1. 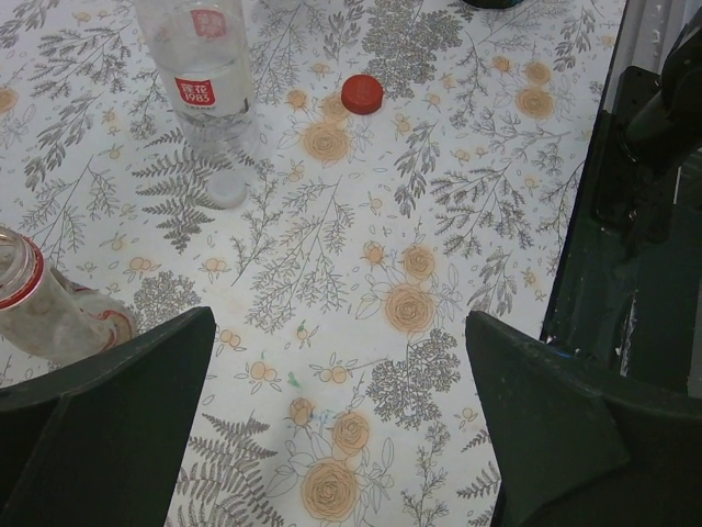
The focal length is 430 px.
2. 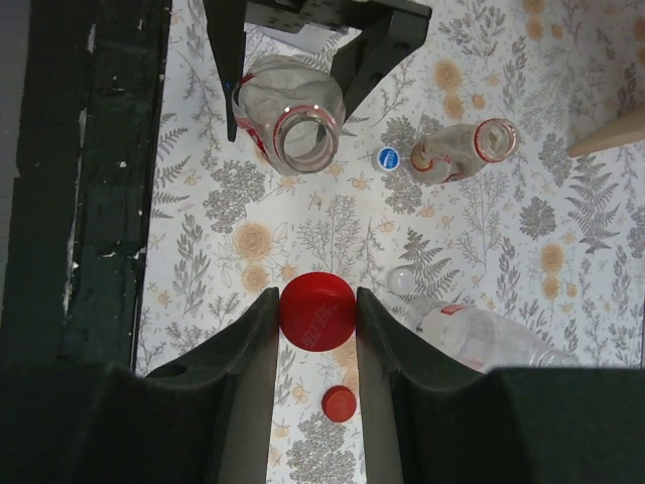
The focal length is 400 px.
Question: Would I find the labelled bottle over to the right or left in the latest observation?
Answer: Right.

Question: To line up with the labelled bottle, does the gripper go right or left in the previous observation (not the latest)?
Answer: Left.

